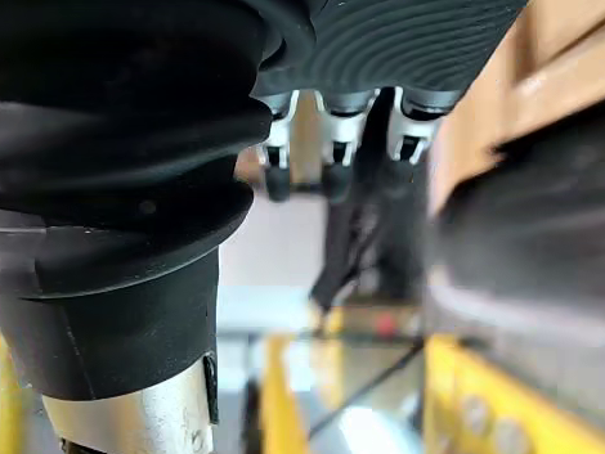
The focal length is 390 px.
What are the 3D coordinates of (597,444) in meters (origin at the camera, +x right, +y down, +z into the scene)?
(0.411, 0.303, 0.546)

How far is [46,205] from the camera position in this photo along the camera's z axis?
0.052 metres

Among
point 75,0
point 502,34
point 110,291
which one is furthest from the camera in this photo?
point 502,34

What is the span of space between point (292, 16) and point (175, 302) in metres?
0.053

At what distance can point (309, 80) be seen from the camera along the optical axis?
86mm

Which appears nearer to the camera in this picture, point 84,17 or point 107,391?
point 84,17

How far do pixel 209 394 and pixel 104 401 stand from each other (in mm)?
25

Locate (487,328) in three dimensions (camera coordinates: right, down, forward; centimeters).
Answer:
(45.8, 25.4, 98.0)

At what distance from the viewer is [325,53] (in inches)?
2.99

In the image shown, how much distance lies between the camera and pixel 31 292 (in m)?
0.053

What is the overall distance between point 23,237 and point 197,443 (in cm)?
6.4

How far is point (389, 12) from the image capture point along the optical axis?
0.223 ft

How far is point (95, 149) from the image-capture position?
0.049 meters

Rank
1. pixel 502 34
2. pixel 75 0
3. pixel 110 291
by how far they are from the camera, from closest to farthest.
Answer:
pixel 75 0 → pixel 110 291 → pixel 502 34

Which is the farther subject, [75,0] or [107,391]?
[107,391]

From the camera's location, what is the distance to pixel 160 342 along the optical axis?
0.072 metres

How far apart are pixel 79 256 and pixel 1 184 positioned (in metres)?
0.013

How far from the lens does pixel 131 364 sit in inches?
2.76

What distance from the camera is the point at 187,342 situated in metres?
0.077

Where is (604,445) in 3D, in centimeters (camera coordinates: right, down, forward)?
(41.8, 30.4, 54.4)

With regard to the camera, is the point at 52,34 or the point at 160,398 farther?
the point at 160,398
